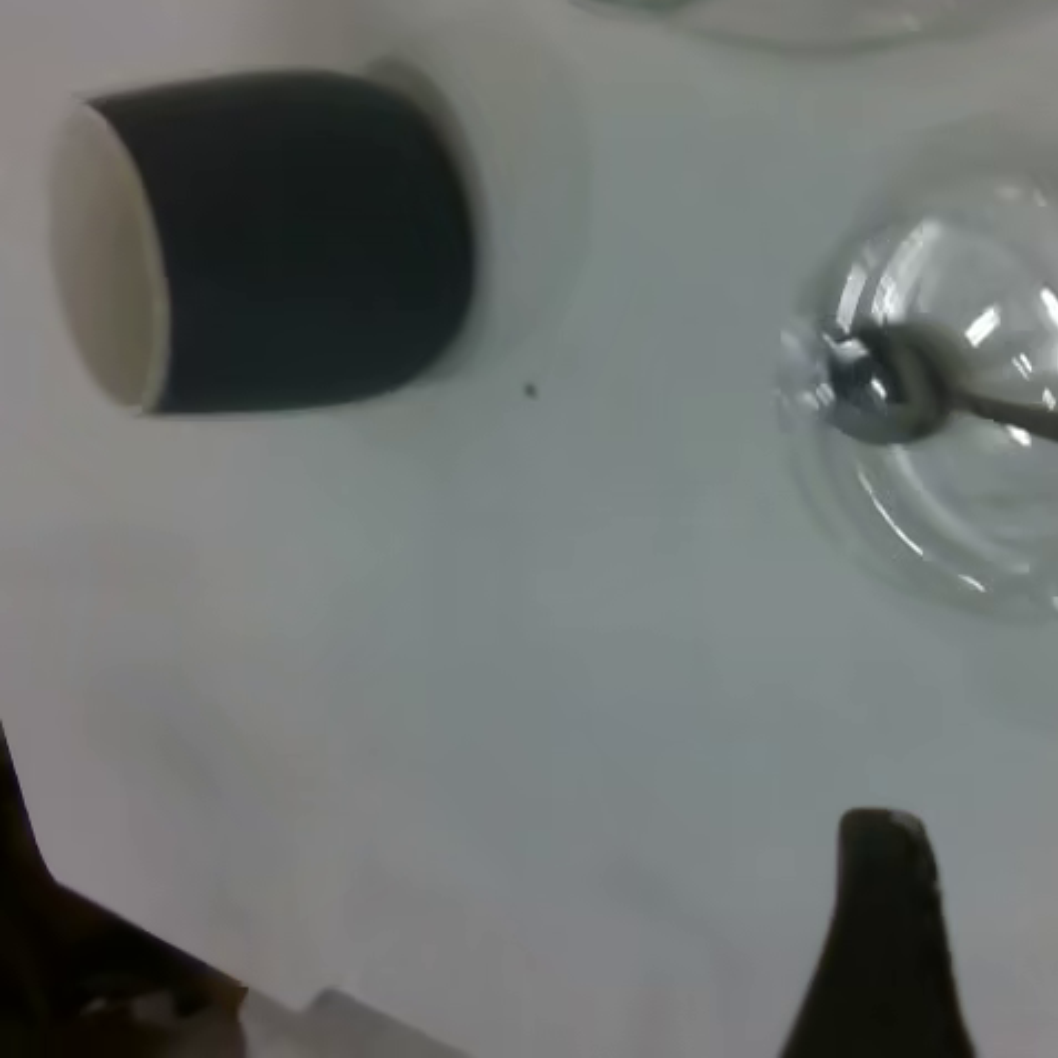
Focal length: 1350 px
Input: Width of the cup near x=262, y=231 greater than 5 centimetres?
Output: Yes.
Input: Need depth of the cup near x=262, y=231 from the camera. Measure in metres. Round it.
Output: 0.33 metres.
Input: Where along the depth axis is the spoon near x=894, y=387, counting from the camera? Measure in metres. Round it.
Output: 0.28 metres.
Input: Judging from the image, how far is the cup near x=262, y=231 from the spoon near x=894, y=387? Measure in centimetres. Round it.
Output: 16 centimetres.
